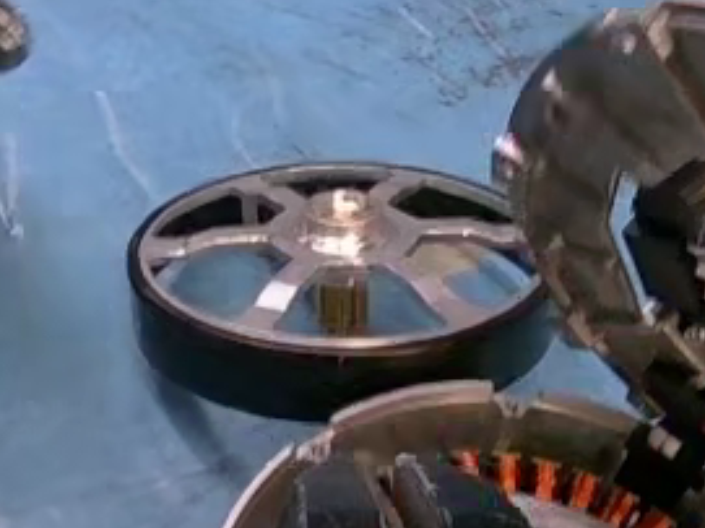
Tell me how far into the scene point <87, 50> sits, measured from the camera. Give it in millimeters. Approximately 283 mm.
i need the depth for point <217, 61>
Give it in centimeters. Approximately 28.7 cm.
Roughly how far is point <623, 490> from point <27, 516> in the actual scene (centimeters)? Approximately 10.4 cm.
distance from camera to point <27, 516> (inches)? Approximately 7.1 in.
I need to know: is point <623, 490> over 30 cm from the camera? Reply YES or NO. NO.
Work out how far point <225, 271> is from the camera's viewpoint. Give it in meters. Approximately 0.219 m.
